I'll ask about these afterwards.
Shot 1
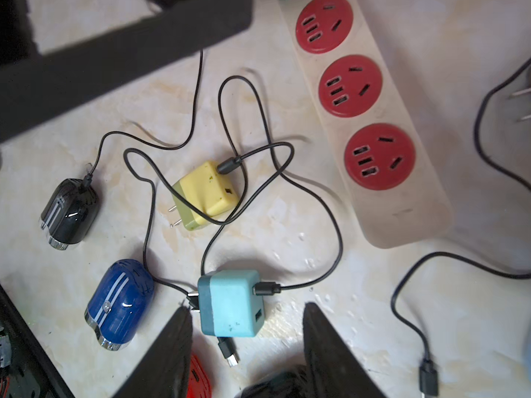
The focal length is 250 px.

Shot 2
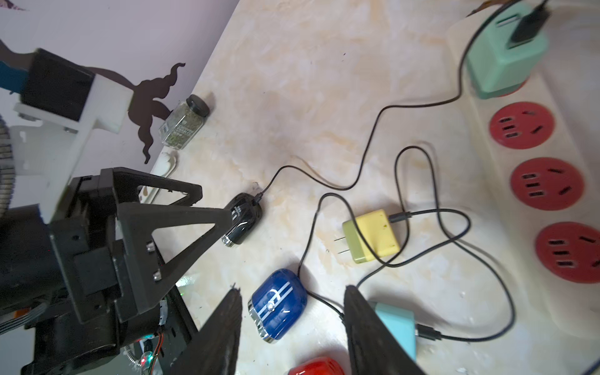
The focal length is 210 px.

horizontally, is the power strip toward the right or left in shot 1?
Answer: Right
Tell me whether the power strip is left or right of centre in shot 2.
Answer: Right
